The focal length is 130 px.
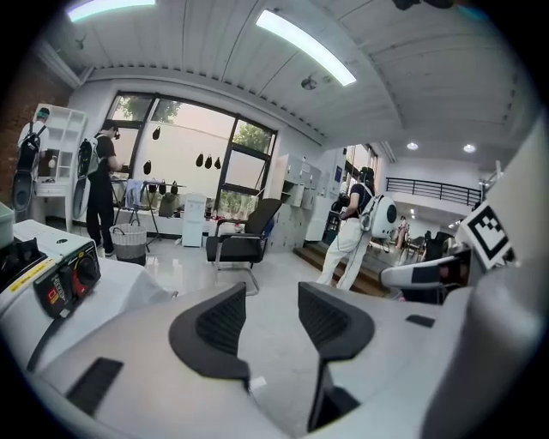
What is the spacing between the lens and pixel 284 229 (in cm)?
254.6

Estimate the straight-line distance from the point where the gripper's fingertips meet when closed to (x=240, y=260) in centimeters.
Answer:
108.8

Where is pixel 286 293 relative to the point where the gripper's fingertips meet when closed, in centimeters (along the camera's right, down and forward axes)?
(13.3, 79.9, 128.4)

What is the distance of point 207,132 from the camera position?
6.974 ft

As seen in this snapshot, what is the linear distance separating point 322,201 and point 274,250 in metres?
1.522

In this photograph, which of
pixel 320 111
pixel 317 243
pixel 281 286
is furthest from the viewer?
pixel 317 243

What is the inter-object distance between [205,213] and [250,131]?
2004 millimetres

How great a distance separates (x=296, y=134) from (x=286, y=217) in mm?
2037

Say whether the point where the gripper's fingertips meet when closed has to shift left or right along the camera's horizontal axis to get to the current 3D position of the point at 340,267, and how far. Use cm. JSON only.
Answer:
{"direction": "right", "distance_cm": 122.5}

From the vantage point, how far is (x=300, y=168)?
2415 mm

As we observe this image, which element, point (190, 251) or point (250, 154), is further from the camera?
point (250, 154)

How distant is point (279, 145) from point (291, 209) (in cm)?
146.1

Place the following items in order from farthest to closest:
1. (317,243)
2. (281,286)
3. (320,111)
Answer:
(317,243)
(320,111)
(281,286)

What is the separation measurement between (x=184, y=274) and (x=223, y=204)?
1.652 meters

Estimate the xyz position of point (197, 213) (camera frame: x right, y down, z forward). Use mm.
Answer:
(-1182, -106, 1847)

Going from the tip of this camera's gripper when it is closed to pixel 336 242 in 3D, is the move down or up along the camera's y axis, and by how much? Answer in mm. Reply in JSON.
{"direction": "down", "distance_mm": 199}

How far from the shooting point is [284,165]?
230.5 cm

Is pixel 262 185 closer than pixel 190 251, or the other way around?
pixel 190 251

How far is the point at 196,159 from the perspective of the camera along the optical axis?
2156 millimetres

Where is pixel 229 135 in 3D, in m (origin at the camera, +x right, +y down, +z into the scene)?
(-0.925, -1.788, 2.339)

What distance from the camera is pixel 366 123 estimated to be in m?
1.952

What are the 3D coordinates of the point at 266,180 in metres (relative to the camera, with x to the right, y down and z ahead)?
(-0.177, -0.938, 2.938)

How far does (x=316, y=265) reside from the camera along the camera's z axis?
7.356 feet

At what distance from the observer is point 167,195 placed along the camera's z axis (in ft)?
6.236

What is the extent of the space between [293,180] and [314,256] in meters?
1.549

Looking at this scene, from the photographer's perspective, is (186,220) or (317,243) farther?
(317,243)

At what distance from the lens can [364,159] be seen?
16.066 ft
